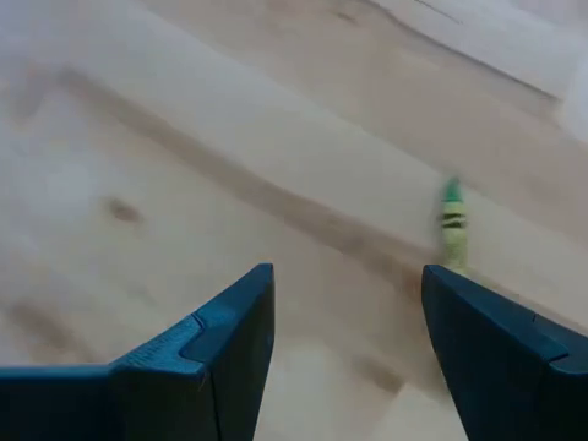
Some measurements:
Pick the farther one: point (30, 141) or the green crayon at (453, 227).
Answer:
point (30, 141)
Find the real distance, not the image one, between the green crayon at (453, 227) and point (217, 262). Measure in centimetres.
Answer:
11.2
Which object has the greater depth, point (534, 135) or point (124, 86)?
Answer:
point (124, 86)
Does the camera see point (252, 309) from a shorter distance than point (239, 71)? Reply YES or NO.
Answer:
YES
